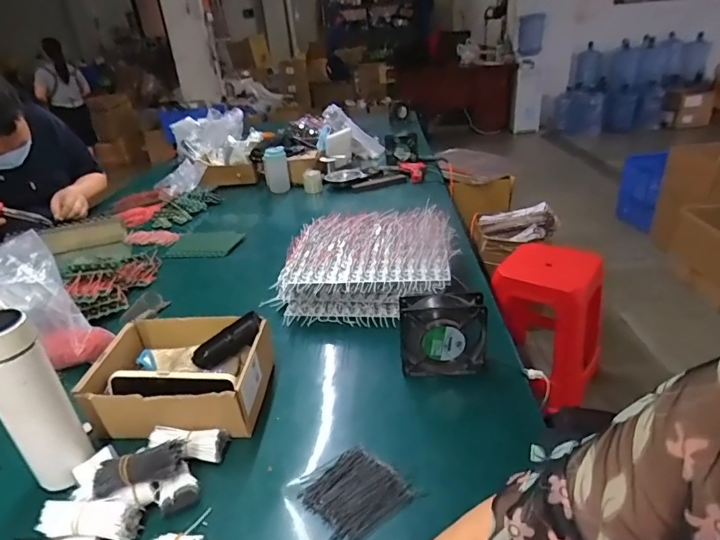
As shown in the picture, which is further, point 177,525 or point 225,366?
point 225,366

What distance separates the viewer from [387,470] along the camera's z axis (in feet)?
1.765

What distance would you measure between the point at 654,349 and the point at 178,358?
6.629ft

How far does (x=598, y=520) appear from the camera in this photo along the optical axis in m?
0.267

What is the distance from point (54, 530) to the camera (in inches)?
18.78

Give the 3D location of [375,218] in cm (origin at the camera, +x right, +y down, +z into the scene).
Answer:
(3.5, -11.3, 101.0)

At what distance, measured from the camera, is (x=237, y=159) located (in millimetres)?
1693

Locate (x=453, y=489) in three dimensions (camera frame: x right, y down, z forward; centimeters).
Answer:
(10.5, 24.6, 51.8)

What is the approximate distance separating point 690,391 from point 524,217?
5.313 ft

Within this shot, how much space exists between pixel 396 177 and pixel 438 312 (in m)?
0.998

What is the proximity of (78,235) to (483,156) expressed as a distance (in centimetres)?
175.4

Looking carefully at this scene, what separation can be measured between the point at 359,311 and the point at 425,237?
0.641 feet

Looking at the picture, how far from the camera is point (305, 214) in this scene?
158.1cm

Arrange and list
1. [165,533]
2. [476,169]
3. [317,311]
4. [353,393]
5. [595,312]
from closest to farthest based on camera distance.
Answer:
[165,533] → [353,393] → [317,311] → [595,312] → [476,169]

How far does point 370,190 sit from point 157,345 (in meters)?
0.955

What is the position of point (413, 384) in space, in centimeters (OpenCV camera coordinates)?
(7.8, 16.6, 67.0)

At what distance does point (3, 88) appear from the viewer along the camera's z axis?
3.618ft

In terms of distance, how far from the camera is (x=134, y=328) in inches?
27.70

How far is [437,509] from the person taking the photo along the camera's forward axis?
0.498 meters

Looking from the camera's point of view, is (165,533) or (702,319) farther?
(702,319)

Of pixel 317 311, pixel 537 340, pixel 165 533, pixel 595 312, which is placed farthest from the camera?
pixel 537 340

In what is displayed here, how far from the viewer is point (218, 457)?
0.575 meters

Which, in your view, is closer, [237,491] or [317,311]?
[237,491]
